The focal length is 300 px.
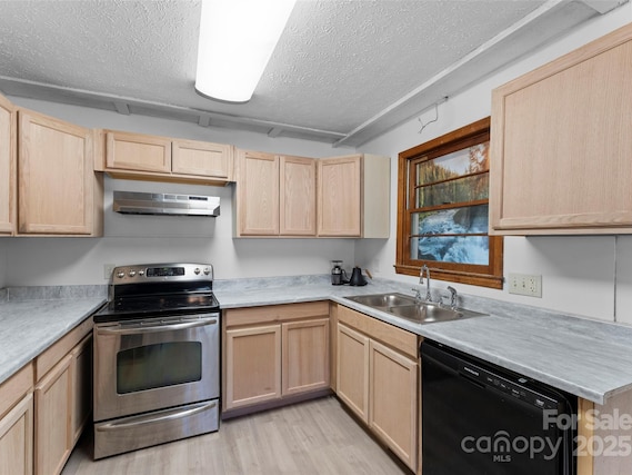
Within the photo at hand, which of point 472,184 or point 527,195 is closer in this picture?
point 527,195

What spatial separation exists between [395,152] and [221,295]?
2.02m

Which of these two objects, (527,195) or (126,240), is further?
(126,240)

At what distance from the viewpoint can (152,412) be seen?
6.38 ft

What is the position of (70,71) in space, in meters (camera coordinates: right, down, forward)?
(-1.57, -1.06, 1.83)

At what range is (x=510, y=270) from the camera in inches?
72.1

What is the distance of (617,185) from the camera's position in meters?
1.14

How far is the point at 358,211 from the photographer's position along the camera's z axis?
2748 mm

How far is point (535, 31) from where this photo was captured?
1.57 meters

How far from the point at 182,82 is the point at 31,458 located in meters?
2.19

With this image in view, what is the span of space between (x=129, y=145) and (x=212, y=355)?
65.4 inches

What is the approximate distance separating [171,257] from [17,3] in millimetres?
1778

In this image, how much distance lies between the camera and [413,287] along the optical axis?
251 cm

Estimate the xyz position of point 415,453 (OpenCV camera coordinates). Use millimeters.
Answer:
(541, 1175, 1657)

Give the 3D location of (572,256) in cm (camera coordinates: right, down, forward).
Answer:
(128, 9, 156)

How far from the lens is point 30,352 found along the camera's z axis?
1.20 m

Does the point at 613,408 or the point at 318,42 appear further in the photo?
the point at 318,42

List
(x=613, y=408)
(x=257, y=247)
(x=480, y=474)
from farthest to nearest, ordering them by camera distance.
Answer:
(x=257, y=247), (x=480, y=474), (x=613, y=408)

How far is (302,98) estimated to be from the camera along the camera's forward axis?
228 cm

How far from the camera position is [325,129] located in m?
2.94

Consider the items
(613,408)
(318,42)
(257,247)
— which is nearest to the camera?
(613,408)

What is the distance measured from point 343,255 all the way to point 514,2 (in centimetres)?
238

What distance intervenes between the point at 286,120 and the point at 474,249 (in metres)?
1.87
